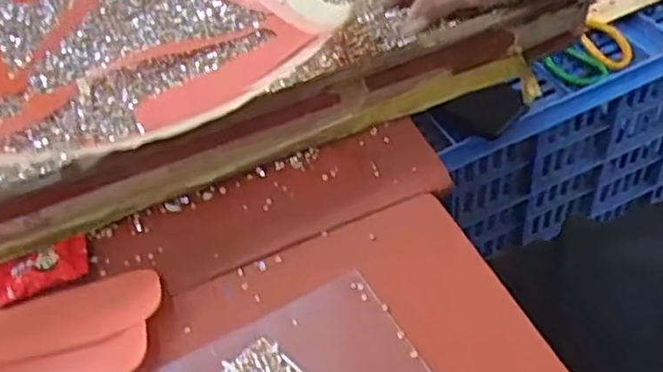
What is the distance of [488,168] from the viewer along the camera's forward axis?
33.13 inches

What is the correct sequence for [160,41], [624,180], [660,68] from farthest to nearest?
[624,180] > [660,68] > [160,41]

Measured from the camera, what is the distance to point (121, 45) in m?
0.469

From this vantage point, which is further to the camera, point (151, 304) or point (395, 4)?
point (395, 4)

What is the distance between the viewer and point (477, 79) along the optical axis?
0.417 m

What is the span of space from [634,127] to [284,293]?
0.726m

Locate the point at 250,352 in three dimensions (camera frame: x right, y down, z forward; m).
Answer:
(-0.037, 0.076, 0.320)

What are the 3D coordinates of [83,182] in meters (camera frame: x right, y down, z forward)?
(-0.127, -0.002, 0.356)

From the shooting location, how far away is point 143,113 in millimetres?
429

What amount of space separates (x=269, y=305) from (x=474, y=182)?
1.798ft

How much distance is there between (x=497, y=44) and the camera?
405 millimetres

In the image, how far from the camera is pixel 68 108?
43.6 centimetres

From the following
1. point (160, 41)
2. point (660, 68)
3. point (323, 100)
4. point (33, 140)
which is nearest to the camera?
point (323, 100)

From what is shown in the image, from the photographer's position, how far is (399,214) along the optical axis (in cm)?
36.7

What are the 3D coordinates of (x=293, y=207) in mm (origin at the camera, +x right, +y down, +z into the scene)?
(-20, 12, 372)

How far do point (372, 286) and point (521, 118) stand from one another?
0.513m

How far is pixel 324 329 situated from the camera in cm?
32.7

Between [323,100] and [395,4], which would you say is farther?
[395,4]

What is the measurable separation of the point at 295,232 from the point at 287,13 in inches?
6.86

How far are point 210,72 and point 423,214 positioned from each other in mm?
171

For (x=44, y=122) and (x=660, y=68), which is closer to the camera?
(x=44, y=122)

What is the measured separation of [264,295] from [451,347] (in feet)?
0.304

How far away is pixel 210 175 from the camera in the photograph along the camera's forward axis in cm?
38.4
